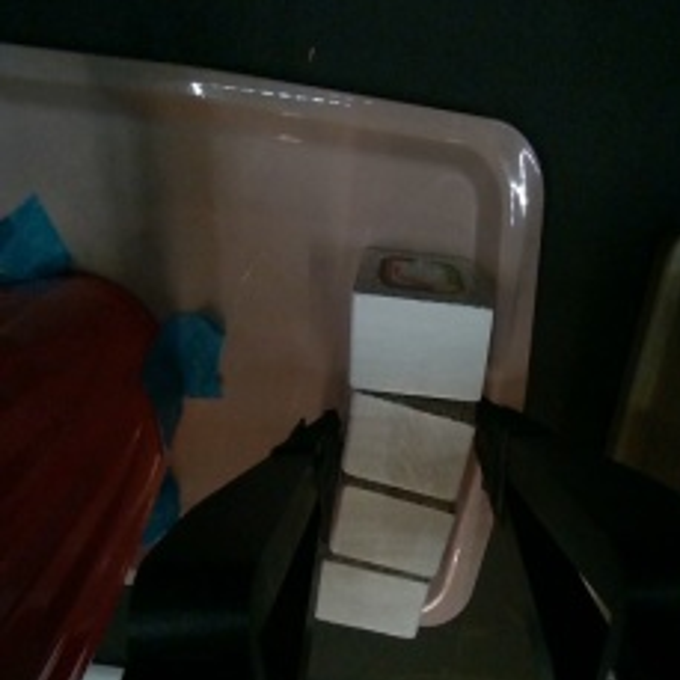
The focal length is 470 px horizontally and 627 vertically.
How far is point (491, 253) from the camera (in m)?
0.151
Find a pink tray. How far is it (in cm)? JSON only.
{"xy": [512, 200], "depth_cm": 14.3}
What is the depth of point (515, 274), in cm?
15.0
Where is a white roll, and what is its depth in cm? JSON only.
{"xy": [420, 342], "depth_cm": 12.5}
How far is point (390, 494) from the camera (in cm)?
14.1
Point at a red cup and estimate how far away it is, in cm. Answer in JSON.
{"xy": [60, 467], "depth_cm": 10.4}
